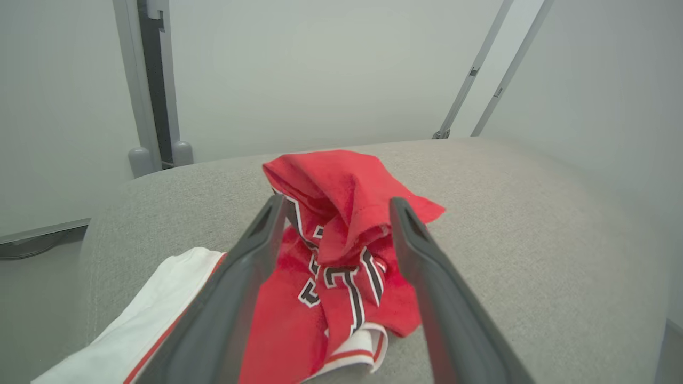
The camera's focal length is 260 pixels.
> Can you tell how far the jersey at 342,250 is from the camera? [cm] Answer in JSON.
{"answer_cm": 17.4}
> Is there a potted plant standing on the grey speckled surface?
No, there is no potted plant on the surface.
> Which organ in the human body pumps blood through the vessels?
The heart
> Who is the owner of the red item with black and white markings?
The photo does not show who owns it, so I cannot tell.
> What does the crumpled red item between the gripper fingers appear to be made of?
Fabric
